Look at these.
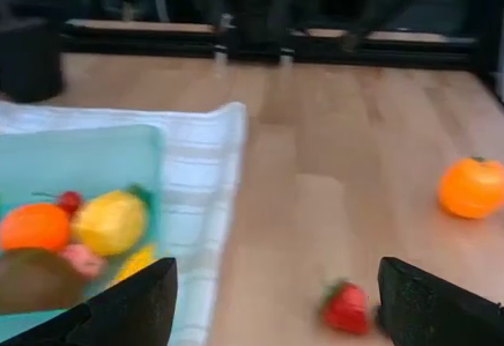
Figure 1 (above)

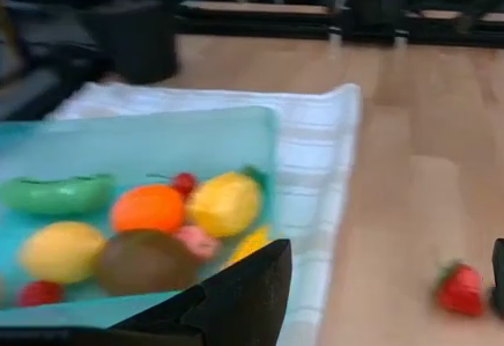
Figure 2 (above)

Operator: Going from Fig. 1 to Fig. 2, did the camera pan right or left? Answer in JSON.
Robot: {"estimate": "left"}
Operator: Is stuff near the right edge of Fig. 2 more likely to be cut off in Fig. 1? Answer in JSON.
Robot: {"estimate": "no"}
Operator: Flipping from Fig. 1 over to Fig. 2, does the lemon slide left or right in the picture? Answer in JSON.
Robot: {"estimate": "right"}
